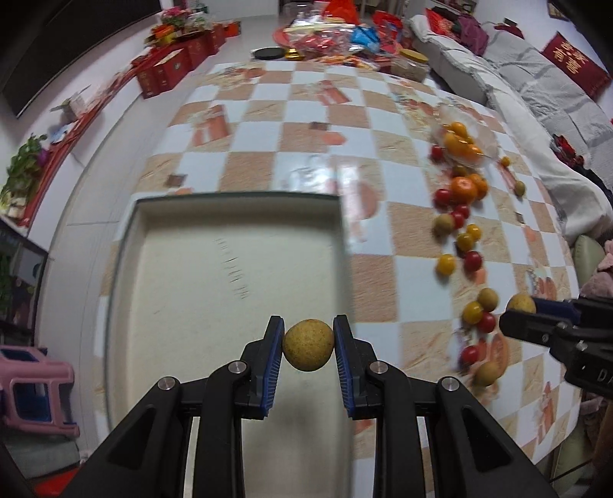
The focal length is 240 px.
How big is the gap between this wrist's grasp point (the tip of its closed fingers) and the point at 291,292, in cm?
7.4

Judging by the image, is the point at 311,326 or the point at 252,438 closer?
the point at 311,326

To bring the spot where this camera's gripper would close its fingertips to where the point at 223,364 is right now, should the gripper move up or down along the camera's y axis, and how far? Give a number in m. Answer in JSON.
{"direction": "down", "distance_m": 0.050}

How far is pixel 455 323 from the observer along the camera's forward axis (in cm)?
20.3

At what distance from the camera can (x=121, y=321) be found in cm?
16.2

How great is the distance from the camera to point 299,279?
0.207 m

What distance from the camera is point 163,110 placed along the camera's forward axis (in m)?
1.146

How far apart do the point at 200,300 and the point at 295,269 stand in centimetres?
8.9

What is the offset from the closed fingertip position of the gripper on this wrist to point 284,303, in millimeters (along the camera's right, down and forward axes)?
(-21, 1, 67)

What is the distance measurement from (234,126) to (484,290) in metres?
0.376

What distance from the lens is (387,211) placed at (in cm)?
24.4

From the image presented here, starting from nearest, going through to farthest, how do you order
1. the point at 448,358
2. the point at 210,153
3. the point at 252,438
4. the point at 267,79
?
the point at 252,438 → the point at 448,358 → the point at 210,153 → the point at 267,79

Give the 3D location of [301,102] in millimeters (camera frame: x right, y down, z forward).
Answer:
(-11, -253, 314)

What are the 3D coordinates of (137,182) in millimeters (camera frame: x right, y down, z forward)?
(-222, -103, 235)

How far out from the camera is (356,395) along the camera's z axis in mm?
69

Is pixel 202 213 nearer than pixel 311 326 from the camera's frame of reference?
No

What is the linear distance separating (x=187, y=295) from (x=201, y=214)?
3.30 inches

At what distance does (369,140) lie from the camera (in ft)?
0.938

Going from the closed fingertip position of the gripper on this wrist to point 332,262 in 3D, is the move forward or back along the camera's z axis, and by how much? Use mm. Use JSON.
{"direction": "forward", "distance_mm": 85}

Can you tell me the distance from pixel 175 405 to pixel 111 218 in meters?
1.229

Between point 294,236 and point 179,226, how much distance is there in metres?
0.121

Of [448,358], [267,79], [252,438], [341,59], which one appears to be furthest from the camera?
[341,59]

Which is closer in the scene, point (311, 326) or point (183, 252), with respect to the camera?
point (311, 326)

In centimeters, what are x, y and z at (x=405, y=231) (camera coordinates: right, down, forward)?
(10.3, -3.2, 23.6)

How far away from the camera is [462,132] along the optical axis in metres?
0.283

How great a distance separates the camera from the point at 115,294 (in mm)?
157

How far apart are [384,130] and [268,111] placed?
0.574 feet
